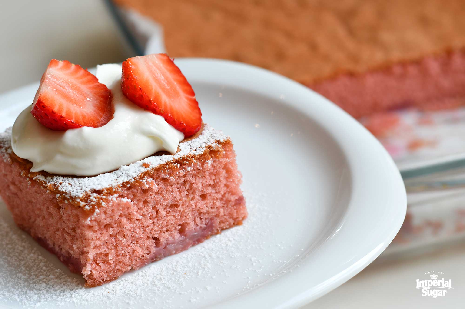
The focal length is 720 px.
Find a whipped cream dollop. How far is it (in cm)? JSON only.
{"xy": [94, 142], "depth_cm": 20.2}
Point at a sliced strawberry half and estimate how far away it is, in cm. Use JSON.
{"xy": [161, 90], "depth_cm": 21.5}
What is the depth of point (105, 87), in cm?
22.1
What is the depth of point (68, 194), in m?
0.198
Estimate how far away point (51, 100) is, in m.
0.205
